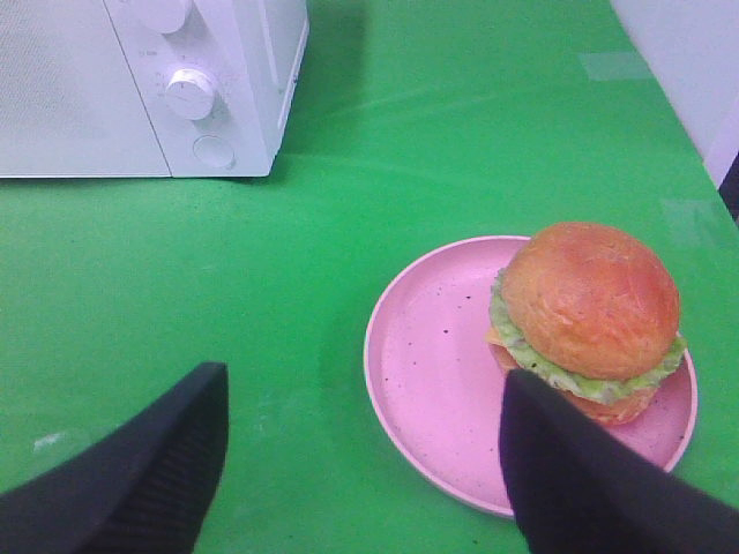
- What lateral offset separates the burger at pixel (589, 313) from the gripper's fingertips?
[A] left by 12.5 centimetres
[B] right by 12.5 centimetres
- B
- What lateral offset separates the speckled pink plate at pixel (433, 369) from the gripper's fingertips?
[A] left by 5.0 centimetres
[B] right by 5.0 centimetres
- B
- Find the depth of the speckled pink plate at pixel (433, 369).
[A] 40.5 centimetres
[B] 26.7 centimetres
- A
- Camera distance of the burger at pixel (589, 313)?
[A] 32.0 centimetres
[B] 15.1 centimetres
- A
